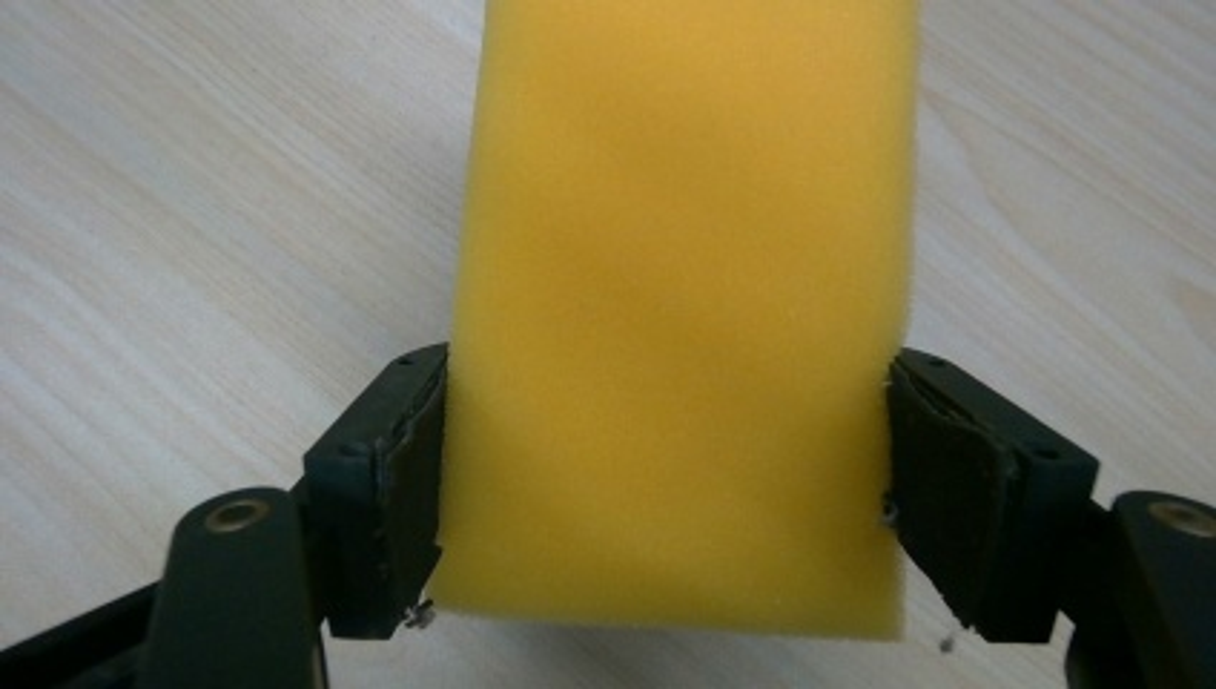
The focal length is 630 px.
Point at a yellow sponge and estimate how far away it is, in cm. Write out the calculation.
Pixel: (681, 288)
Endpoints: (456, 307), (900, 319)
Size in pixels = sqrt((900 - 456)^2 + (319 - 307)^2) = 444 px
Actual size ≈ 6.6 cm
Depth = focal length * actual size / size in pixels = 630 * 6.6 / 444 = 9.4 cm
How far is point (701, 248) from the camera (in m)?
0.092
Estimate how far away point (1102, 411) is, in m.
0.162
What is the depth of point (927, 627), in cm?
14.8
